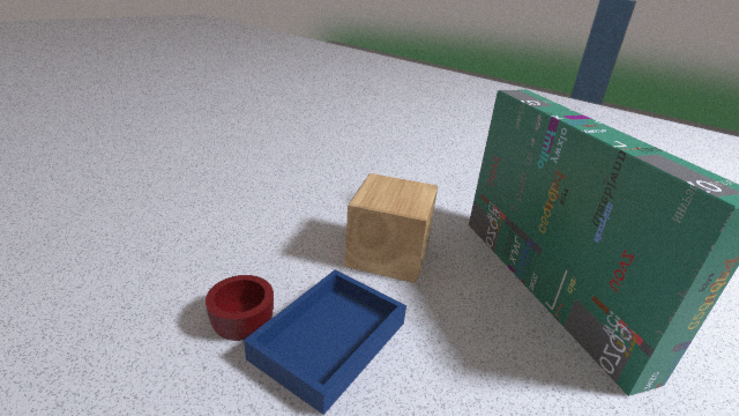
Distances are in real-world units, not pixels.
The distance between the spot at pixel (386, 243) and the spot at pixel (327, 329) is 7.2 cm.
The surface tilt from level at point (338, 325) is 0 degrees.
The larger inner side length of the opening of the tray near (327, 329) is 7.1 cm.
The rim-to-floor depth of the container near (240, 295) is 1.6 cm.
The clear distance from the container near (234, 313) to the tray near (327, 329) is 0.6 cm.
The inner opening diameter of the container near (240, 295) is 2.9 cm.
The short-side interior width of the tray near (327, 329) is 4.8 cm.
